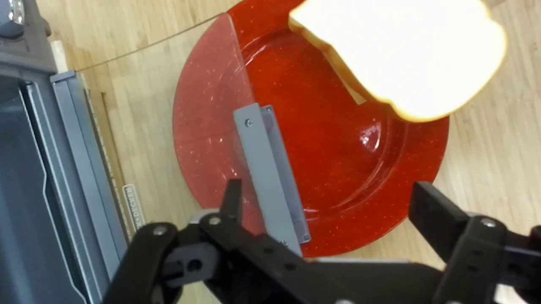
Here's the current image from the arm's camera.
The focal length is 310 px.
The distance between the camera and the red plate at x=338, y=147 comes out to 0.308 m.
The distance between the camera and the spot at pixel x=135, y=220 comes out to 0.347 m.
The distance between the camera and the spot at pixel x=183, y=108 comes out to 0.308 m.
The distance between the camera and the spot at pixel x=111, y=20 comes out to 0.348 m.
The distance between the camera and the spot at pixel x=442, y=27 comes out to 0.240 m.
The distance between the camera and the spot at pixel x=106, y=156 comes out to 0.306 m.
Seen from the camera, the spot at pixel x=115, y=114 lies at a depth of 0.348 m.
